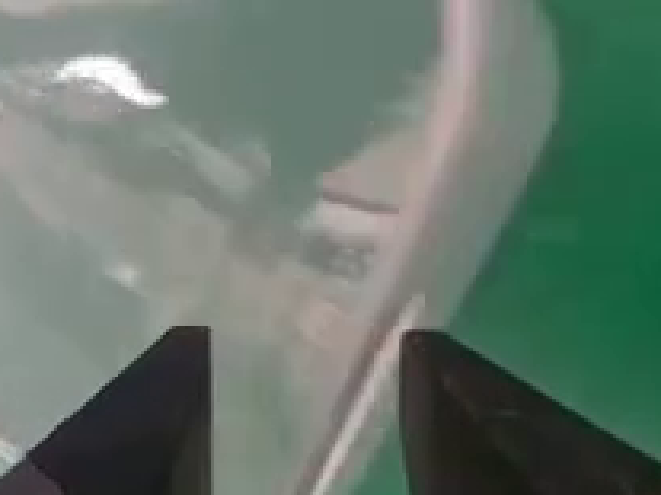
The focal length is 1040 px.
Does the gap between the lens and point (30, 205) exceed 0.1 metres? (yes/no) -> Yes
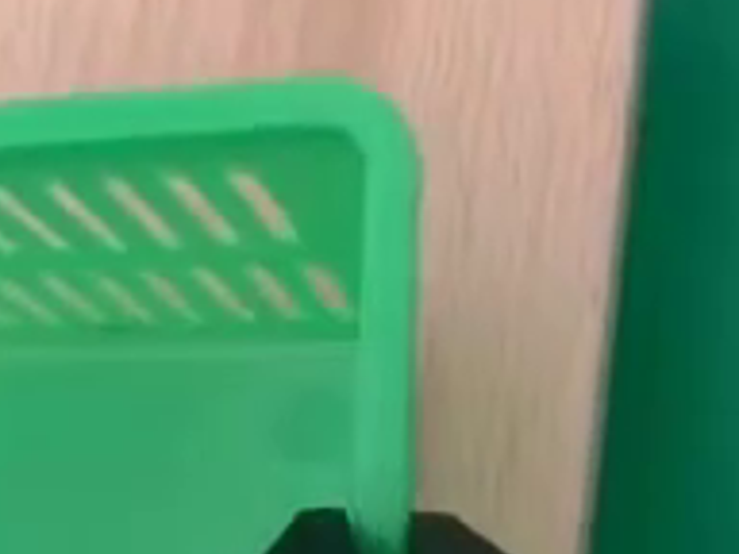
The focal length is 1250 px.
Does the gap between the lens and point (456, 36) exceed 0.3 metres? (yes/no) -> No
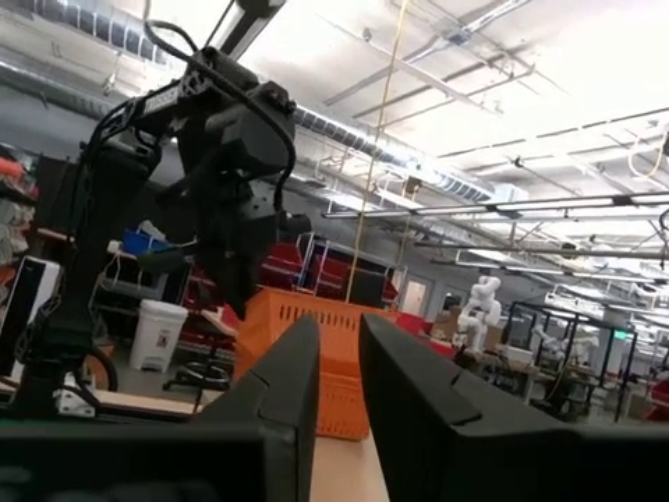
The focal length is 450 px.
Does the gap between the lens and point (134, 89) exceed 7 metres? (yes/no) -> No
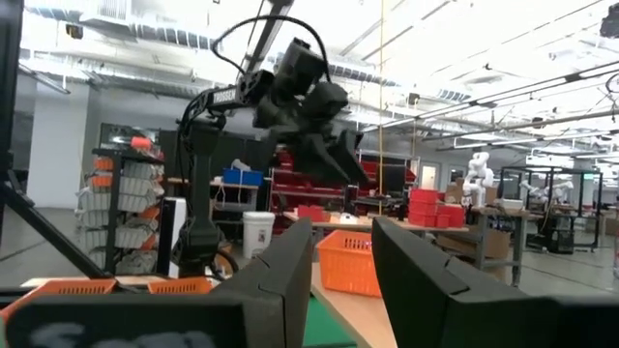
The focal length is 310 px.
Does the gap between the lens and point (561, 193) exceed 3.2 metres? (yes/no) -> Yes
